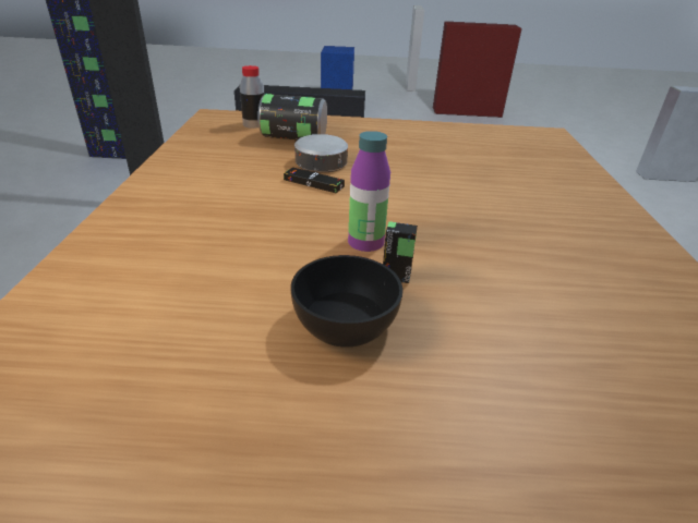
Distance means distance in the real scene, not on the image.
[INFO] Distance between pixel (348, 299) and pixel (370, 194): 0.12m
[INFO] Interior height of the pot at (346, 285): 0.04m
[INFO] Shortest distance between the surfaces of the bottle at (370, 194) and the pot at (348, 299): 0.07m
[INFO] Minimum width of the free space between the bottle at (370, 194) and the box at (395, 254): 0.04m
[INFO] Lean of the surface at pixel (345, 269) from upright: 11 deg
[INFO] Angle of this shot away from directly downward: 56 deg
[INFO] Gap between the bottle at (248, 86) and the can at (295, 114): 0.02m
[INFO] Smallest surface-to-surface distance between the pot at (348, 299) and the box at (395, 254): 0.03m
